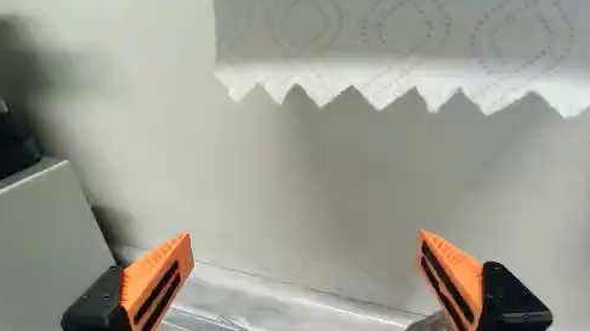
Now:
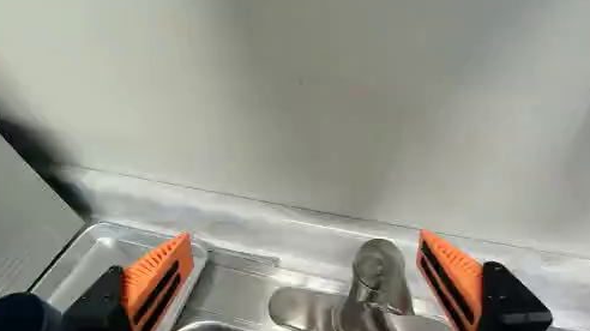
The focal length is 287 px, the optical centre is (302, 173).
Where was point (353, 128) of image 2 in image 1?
[392, 222]
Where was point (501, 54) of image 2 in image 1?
[509, 169]
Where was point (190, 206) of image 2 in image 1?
[235, 289]
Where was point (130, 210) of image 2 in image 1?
hidden
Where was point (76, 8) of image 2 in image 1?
[187, 127]
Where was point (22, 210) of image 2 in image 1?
hidden
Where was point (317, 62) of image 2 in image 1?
[364, 171]
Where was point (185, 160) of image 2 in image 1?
[239, 244]
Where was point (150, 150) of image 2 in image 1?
[210, 235]
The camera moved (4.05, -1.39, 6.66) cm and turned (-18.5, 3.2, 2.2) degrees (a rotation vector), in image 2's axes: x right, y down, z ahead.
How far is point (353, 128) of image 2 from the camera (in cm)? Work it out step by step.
In image 1: (392, 222)
Lens distortion: small
Without the rotation = (392, 222) rotated by (18.5, -3.2, -2.2) degrees = (375, 125)
Shift in x = 375 − 353 = 22 px
Pixels from centre = 375 − 302 = 73 px
Depth = (focal length × move right − pixels from centre × move ahead) / shift = (287 × 4.05 − 73 × 6.66) / 22 = (1162.35 − 486.18) / 22 = 676.17 / 22 = 30.7 cm
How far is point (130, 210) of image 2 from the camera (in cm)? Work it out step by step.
In image 1: hidden, so can't triangulate
Estimated depth ≈ 49.6 cm
